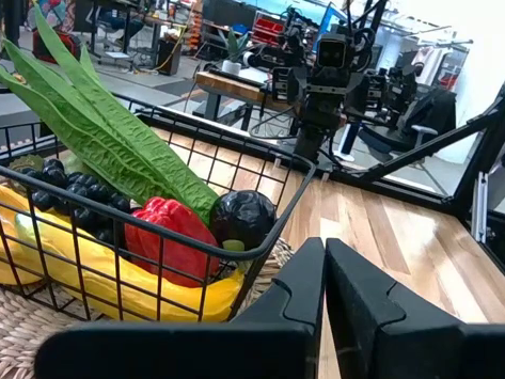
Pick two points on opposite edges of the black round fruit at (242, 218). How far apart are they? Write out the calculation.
True span ≈ 4.7 cm
Endpoints: (240, 240), (245, 190)
Span in pixels = √((245 − 240)² + (240 − 190)²) = 50 px
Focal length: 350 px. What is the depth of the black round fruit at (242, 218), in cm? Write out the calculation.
Depth = focal length × true span ÷ span in pixels = 350 × 4.7 ÷ 50 = 32.9 cm
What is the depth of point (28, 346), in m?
0.234
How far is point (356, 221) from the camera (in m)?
0.594
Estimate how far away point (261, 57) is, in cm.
168.5
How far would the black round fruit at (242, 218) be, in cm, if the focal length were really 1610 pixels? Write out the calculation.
Depth = focal length × true span ÷ span in pixels = 1610 × 4.7 ÷ 50 = 151.3 cm
